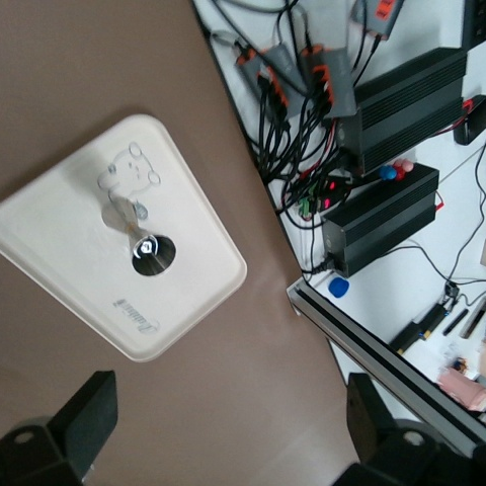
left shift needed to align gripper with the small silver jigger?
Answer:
yes
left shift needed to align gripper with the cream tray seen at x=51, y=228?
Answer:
yes
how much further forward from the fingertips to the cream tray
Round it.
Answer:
roughly 27cm
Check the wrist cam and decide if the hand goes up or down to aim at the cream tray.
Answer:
up
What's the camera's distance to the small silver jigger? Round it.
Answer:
roughly 38cm
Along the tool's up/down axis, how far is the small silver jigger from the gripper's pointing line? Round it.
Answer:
up 4cm
